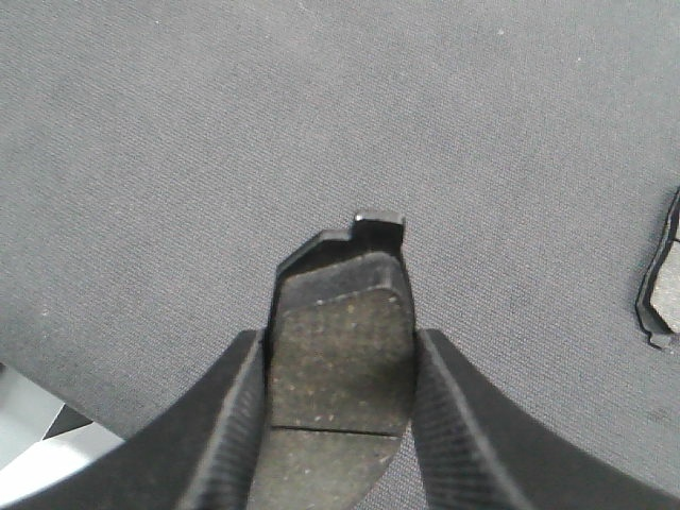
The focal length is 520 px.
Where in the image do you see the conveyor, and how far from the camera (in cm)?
(159, 159), 35.0 cm

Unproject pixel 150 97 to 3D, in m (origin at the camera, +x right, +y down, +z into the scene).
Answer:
(-0.129, -0.096, 0.362)

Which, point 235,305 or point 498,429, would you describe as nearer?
point 498,429

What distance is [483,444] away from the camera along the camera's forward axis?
0.075 meters

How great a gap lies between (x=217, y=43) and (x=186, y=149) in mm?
83

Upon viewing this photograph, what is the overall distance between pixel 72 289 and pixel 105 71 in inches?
5.99

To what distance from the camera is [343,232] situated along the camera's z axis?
11.7 cm

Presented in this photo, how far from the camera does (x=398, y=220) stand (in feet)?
0.373

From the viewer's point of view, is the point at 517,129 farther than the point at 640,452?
Yes

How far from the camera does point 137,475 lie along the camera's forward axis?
6.7 cm

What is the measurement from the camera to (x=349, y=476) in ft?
0.424

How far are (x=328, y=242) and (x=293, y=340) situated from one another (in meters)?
0.023

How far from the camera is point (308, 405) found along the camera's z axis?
0.119 metres

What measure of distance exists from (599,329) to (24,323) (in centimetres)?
35.0

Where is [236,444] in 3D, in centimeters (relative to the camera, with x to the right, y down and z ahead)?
(-1.7, 3.5, 8.9)

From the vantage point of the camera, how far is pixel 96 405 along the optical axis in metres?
0.316

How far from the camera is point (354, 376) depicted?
11.6 cm

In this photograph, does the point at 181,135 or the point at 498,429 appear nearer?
the point at 498,429
